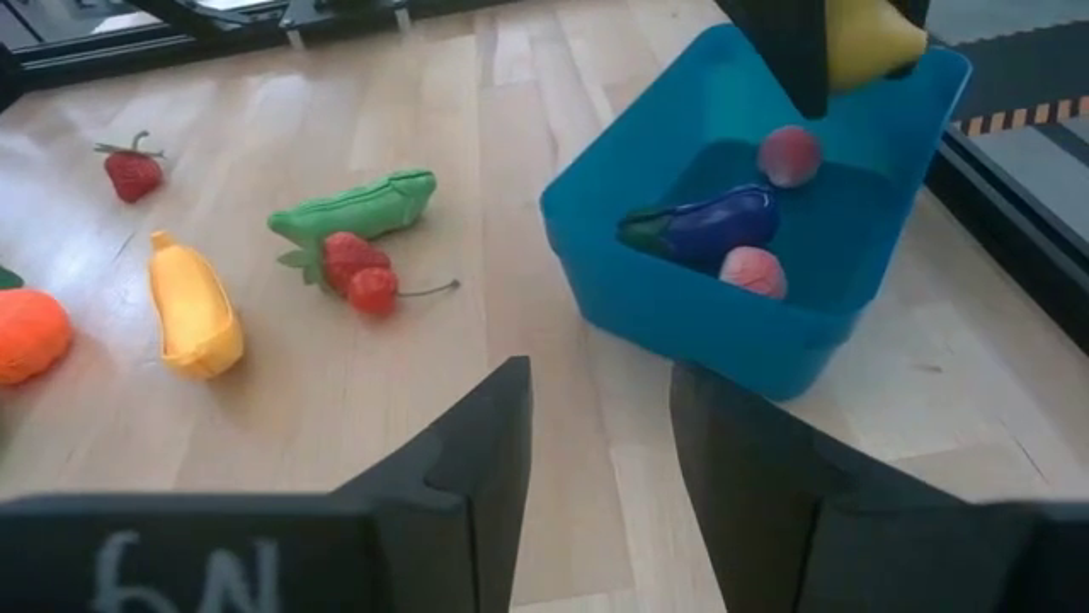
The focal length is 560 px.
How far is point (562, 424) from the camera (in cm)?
23.6
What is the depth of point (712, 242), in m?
0.26
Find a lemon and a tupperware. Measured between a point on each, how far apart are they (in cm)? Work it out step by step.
Lemon: pixel (872, 40), depth ≈ 23.0 cm
Tupperware: pixel (683, 307), depth ≈ 21.0 cm
Difference across the image ≈ 14.0 cm
Depth difference = 23.0 − 21.0 = 2.0 cm
Distance = √(difference across the image² + depth difference²) = √(14.0² + 2.0²) = 14.1 cm
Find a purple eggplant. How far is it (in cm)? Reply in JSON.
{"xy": [715, 222], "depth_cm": 26.1}
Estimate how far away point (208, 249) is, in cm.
34.7
